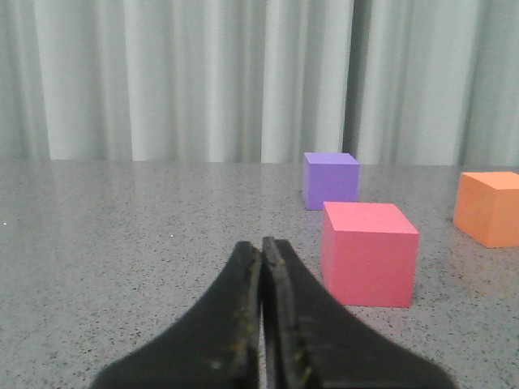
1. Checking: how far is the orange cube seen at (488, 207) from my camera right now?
Roughly 395 mm.
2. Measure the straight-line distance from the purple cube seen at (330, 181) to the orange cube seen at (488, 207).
Roughly 166 mm.
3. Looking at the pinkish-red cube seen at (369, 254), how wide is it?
Roughly 74 mm.
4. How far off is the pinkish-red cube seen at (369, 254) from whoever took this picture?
Roughly 286 mm.
